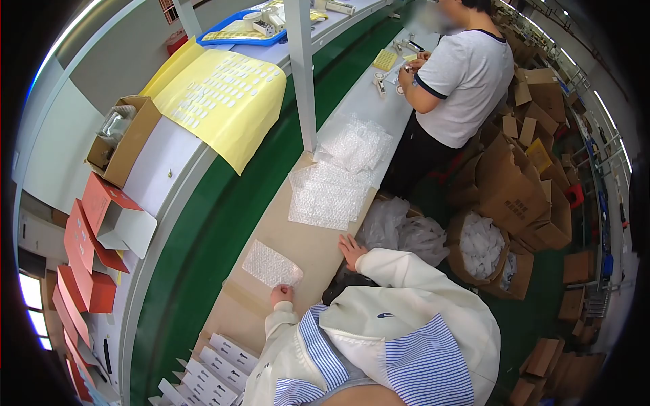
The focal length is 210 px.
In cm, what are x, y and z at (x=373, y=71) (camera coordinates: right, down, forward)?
(25.2, -77.8, 101.6)

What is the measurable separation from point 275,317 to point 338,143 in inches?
25.21

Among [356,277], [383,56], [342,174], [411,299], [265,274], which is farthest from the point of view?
[383,56]

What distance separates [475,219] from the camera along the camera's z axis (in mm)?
1281

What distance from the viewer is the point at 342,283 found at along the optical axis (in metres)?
0.501

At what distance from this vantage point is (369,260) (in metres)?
0.556

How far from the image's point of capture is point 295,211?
2.456ft

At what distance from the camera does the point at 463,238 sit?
126.5cm

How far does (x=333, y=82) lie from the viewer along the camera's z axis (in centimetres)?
105.5

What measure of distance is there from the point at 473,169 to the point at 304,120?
4.347 ft

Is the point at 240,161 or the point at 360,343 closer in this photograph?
the point at 360,343

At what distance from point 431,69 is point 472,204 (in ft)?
3.764

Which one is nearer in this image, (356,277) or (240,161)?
(240,161)

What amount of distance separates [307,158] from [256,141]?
41.7 centimetres

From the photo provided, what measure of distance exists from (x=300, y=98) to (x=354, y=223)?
459 millimetres

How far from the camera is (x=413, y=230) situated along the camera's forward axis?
1.152 m

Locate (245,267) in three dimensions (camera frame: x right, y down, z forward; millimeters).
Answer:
(-308, 225, 690)

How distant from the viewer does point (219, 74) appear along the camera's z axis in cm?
36.2

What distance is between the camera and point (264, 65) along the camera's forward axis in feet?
1.244

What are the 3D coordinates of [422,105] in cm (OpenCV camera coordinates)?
(29.9, -32.1, 56.7)

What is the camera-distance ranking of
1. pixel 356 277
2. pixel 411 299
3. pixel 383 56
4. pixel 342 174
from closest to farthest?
pixel 411 299 < pixel 356 277 < pixel 342 174 < pixel 383 56

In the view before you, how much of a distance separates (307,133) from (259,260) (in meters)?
0.483
